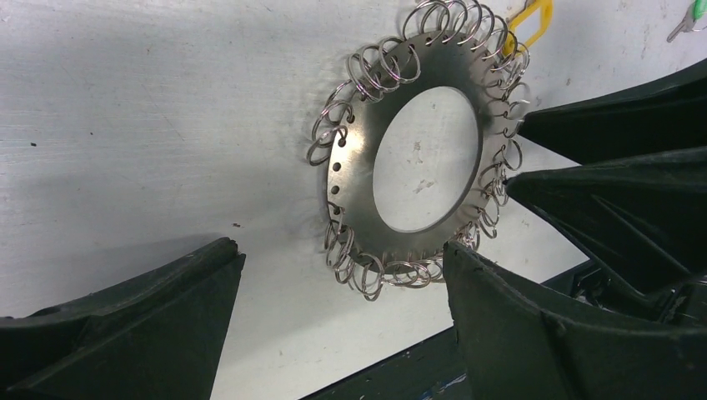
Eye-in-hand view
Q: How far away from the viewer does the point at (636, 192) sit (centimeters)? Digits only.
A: 14.8
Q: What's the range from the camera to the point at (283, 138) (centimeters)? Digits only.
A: 15.2
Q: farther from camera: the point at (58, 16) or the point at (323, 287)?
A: point at (323, 287)
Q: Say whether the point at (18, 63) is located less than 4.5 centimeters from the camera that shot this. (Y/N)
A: N
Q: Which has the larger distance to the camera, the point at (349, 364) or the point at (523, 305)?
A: point at (349, 364)
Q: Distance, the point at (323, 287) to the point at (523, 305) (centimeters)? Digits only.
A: 13.0
